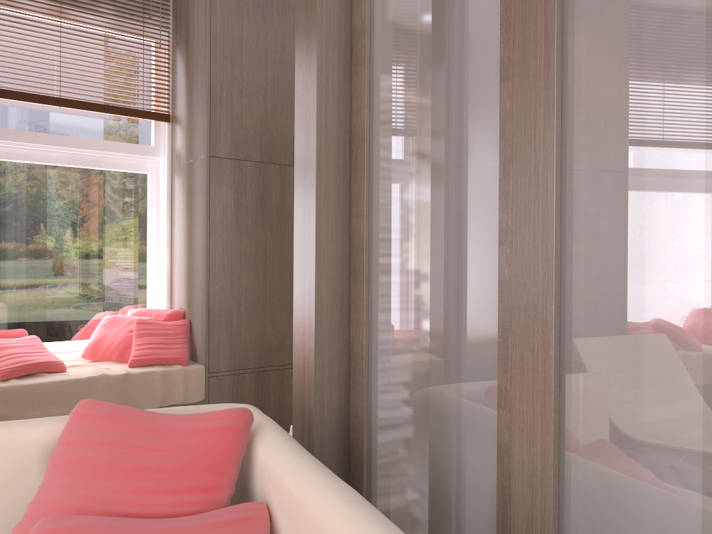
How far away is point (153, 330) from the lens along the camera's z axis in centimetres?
379

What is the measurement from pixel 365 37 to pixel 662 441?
130cm

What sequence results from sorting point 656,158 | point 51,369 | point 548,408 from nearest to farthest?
point 656,158 < point 548,408 < point 51,369

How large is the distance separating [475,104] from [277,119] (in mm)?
2955

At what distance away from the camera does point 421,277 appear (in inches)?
56.2

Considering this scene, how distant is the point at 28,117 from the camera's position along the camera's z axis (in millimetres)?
3748

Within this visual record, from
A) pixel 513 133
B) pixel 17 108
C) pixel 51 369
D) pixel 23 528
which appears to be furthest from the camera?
pixel 17 108

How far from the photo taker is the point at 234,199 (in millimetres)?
3843

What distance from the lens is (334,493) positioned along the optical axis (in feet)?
3.50

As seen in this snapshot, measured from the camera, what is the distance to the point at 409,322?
58.3 inches

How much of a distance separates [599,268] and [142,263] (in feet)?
12.5

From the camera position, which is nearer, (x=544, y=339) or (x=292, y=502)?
(x=544, y=339)

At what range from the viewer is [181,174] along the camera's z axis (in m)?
4.06

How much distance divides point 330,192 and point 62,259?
282 centimetres

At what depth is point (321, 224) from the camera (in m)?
1.75

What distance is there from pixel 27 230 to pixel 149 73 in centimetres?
128

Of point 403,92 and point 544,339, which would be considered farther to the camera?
point 403,92

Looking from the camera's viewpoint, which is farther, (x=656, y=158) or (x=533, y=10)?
(x=533, y=10)

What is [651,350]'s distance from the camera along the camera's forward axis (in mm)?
792

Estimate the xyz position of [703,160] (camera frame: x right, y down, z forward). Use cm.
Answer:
(41, -12, 73)

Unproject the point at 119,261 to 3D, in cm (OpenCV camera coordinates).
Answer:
(-159, -3, 413)

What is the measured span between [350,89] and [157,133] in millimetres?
2787

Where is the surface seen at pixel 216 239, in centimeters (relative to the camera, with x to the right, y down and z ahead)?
(-85, -17, 377)
